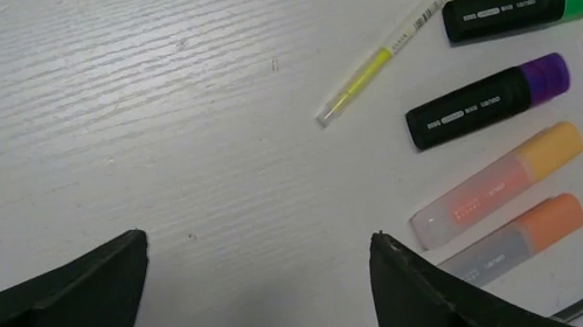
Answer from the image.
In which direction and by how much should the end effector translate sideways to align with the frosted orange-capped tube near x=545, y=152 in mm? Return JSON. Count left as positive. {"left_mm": -165}
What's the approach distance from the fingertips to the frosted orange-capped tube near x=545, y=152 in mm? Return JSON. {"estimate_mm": 107}
